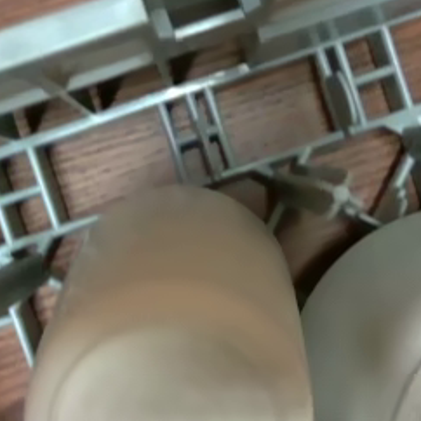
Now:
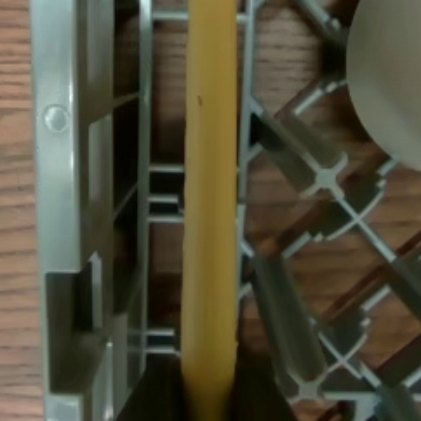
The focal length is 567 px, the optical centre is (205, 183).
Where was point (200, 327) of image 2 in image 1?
moved
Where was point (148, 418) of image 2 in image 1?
on the gripper
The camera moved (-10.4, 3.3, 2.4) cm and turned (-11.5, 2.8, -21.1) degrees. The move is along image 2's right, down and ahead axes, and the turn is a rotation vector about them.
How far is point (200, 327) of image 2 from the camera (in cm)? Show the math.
In image 1: it moved, so can't triangulate
Estimated depth ≈ 8.6 cm
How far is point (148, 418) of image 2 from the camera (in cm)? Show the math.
In image 1: it moves with the camera, so can't triangulate
Estimated depth ≈ 7.1 cm
